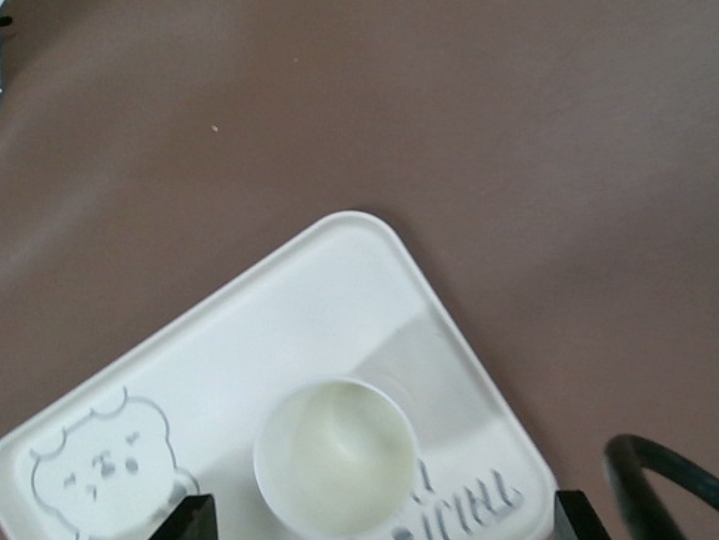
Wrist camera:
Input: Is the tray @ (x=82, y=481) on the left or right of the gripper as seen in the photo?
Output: left
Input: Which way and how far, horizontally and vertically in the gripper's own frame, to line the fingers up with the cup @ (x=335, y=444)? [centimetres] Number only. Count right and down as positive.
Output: [-3.9, 4.9]
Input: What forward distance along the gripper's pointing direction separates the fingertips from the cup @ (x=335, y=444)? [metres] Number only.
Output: 0.168
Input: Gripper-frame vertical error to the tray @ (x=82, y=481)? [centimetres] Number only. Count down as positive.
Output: 8.4
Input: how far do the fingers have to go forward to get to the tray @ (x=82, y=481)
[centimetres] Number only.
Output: 19.3
